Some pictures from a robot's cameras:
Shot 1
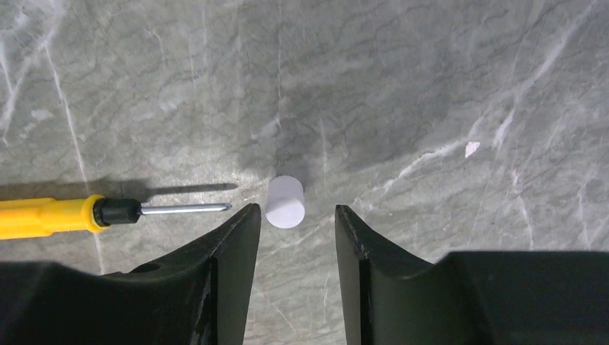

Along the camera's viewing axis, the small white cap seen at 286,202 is 5.9 inches out.
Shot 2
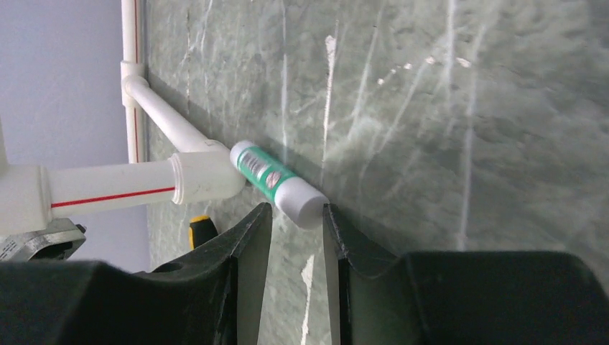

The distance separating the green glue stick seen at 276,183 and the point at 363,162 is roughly 2.0 inches.
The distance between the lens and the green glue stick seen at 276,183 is 6.5 inches.
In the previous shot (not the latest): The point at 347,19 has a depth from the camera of 5.3 inches.
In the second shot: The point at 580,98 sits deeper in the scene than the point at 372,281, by 1.2 inches.
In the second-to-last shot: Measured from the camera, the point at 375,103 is 6.0 inches away.
